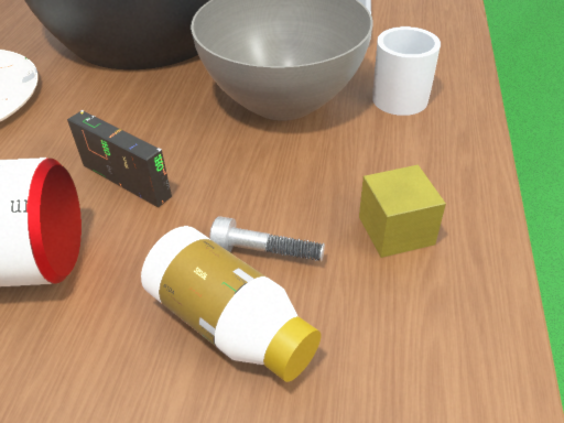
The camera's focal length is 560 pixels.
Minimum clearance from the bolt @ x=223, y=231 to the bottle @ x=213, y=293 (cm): 0.7 cm
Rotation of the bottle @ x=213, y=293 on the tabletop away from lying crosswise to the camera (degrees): 41°
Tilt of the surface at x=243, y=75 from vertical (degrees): 8°
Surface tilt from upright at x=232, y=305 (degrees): 65°
